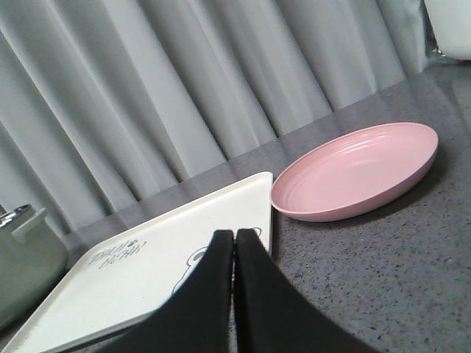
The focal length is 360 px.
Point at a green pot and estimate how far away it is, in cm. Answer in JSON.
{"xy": [33, 254], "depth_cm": 58.3}
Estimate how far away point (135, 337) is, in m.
0.061
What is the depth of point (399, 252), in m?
0.298
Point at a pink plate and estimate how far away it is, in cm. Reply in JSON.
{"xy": [355, 173], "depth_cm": 44.9}
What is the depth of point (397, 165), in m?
0.414
